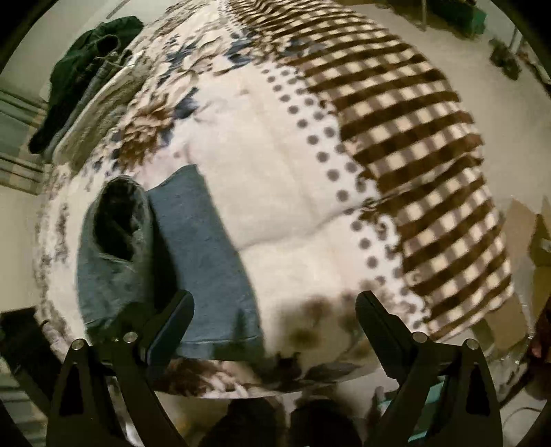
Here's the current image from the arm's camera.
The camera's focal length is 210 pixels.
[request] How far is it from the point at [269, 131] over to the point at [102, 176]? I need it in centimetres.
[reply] 43.1 cm
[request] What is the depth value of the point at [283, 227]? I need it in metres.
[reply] 0.211 m
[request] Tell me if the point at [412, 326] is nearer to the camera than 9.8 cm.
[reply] No
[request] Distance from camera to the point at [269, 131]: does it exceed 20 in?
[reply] No
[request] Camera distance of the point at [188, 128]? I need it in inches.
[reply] 10.8 in
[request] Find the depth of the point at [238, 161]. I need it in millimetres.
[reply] 235 mm
